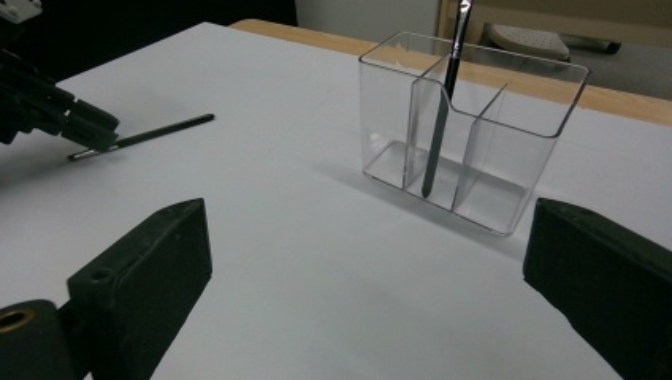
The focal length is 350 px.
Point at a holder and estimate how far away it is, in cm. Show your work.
Location: (517, 94)
Edges: (360, 70), (549, 154)
Size in the image = sqrt((549 - 360)^2 + (154 - 70)^2) = 207 px
Actual size ≈ 12.5 cm
Depth = focal length * actual size / size in the image = 350 * 12.5 / 207 = 21.1 cm
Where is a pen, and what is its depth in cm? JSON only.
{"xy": [206, 117], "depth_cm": 37.6}
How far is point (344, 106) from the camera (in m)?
0.379
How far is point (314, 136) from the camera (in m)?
0.342
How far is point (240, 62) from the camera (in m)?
0.485
